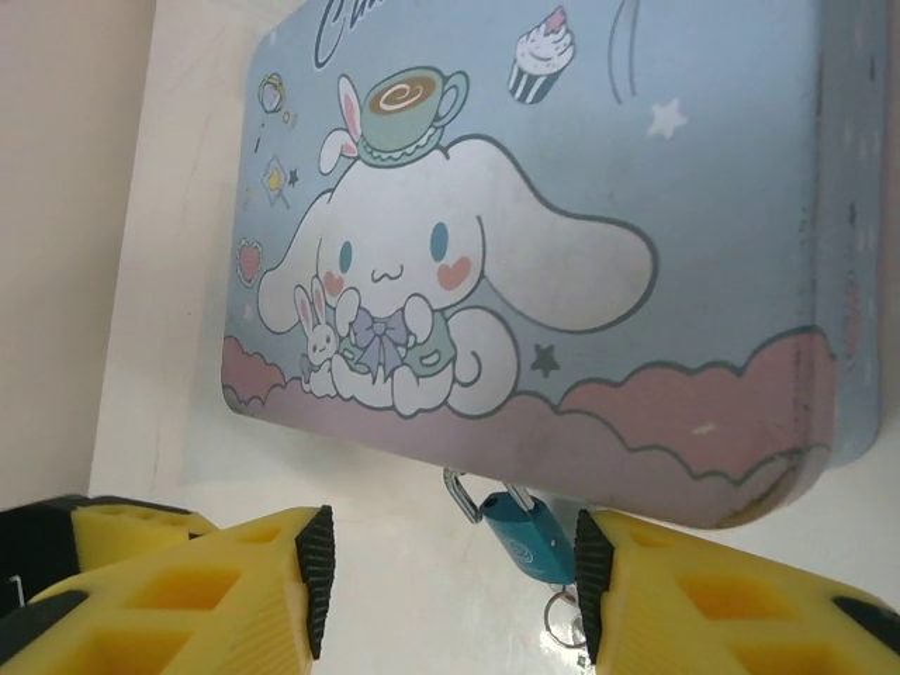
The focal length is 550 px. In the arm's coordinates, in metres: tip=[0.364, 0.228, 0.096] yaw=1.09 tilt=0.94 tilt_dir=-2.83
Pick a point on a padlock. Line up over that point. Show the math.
Padlock: pixel (521, 519)
Spot straight below the gripper: (493, 527)
Offset right in the image ≈ -0.027 m (measured in the arm's xy plane; from this camera angle, the point appears right of the landing spot)
Offset up in the image ≈ -0.009 m
Image right, in the arm's axes = (cos(yaw), sin(yaw)) = (cos(1.09), sin(1.09)) = (0.462, 0.887)
Image up, in the arm's axes = (-sin(yaw), cos(yaw)) = (-0.887, 0.462)
Move = offset right * image right + offset up * image up = -0.027 * (0.462, 0.887) + (-0.009) * (-0.887, 0.462) = (-0.004, -0.028) m
Goal = tip + move = (0.364, 0.228) + (-0.004, -0.028) = (0.360, 0.200) m
Length of the move = sqrt((-0.004)^2 + (-0.028)^2) = 0.028 m
Lined up already (within 0.02 m)? 0.028 >= 0.02, so no
